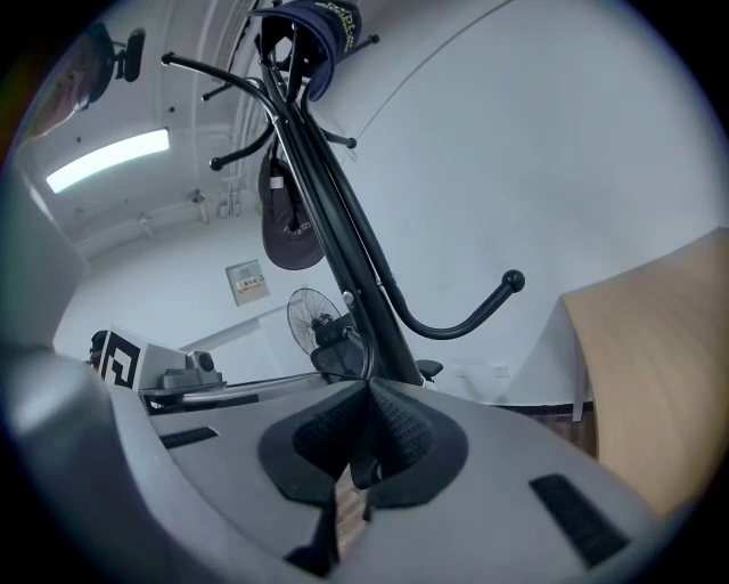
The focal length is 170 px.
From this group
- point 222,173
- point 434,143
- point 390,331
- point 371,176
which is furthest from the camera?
point 222,173

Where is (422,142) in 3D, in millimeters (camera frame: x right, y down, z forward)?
(308, -851, 756)

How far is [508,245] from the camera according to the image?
0.67 meters

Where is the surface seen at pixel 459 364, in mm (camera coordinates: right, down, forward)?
(657, 494, 1092)

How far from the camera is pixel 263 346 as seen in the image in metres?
2.04

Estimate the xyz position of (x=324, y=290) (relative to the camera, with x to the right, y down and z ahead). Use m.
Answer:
(-0.497, -0.051, 1.976)

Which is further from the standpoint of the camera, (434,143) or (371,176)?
(371,176)

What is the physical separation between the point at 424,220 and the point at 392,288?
0.94 meters

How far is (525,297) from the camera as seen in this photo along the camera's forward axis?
2.231ft

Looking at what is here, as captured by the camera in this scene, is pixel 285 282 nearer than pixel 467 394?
No

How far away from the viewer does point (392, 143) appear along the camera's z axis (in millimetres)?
870

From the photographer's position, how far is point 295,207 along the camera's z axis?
37.7cm

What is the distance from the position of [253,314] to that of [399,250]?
2014mm

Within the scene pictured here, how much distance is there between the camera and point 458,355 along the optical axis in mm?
1079

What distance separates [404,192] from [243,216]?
8.335ft

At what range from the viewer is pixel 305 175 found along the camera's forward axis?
15.7 centimetres

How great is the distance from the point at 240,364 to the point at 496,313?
8.634 feet

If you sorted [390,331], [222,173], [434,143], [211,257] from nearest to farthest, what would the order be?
[390,331]
[434,143]
[222,173]
[211,257]

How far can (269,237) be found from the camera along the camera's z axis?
0.31 m

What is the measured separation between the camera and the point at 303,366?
223.5 centimetres

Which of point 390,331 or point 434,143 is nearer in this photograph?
point 390,331

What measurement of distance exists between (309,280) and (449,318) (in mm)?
1728

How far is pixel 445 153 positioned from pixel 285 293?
238.1cm
